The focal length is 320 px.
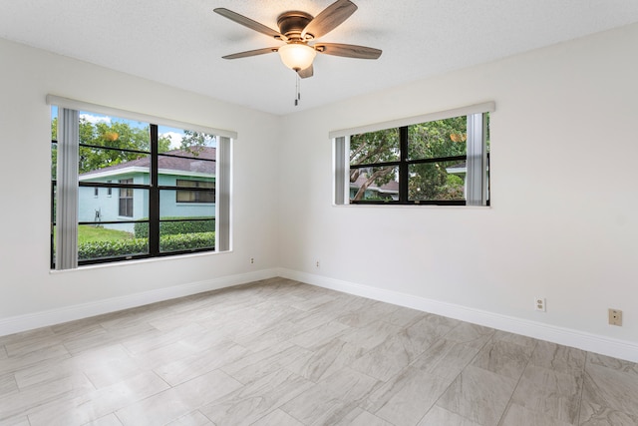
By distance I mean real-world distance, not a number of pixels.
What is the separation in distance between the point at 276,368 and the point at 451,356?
4.66ft

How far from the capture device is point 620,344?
2.57 m

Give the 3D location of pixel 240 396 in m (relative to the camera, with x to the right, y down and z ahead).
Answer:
(-0.50, 1.18, 2.05)

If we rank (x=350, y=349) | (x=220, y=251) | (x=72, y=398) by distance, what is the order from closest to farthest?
(x=72, y=398) < (x=350, y=349) < (x=220, y=251)

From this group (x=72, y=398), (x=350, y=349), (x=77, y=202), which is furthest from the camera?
(x=77, y=202)

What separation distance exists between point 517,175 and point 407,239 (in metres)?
1.33

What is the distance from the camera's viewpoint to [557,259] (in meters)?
2.86

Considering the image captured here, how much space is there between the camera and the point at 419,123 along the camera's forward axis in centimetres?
372

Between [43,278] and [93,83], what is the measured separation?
2.04m

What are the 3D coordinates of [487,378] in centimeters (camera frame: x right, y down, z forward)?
(121, 118, 228)

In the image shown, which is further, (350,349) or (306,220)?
(306,220)

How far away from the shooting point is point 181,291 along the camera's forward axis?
13.5 ft

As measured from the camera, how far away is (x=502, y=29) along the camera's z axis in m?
2.60

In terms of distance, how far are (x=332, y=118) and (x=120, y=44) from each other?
2618 millimetres

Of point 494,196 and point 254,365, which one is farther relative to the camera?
point 494,196

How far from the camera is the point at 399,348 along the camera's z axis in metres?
2.75

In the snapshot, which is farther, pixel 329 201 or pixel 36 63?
pixel 329 201

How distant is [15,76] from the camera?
9.59 ft

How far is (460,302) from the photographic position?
3418 mm

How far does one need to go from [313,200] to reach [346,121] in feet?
4.08

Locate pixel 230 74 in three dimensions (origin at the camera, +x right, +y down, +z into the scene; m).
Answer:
(-0.99, -1.55, 3.56)

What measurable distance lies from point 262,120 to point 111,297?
125 inches

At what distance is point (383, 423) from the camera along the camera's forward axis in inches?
71.3
